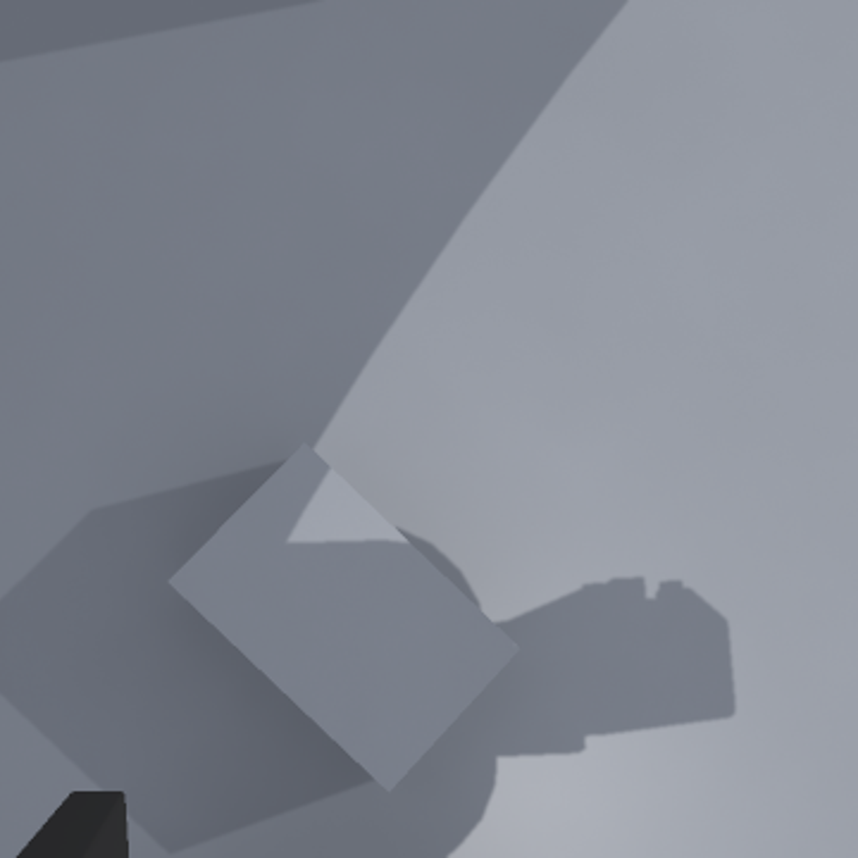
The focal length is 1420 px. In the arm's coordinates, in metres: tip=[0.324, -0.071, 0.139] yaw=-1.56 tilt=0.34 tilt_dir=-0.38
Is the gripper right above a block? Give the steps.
Block: pixel (344, 616)
Where the gripper would land: (451, 733)
Offset right in the picture ~ -0.025 m
Offset up in the picture ~ 0.026 m
Picture right, in the arm's axes = (cos(yaw), sin(yaw)) = (cos(-1.56), sin(-1.56)) = (0.011, -1.000)
Picture up, in the arm's axes = (-sin(yaw), cos(yaw)) = (1.000, 0.011)
Move = offset right * picture right + offset up * picture up = -0.025 * (0.011, -1.000) + 0.026 * (1.000, 0.011) = (0.026, 0.025) m
Target = tip + move = (0.324, -0.071) + (0.026, 0.025) = (0.350, -0.046) m
Length of the move = sqrt(0.026**2 + 0.025**2) = 0.036 m
Lined up (within 0.02 m)? 0.036 >= 0.02, so no
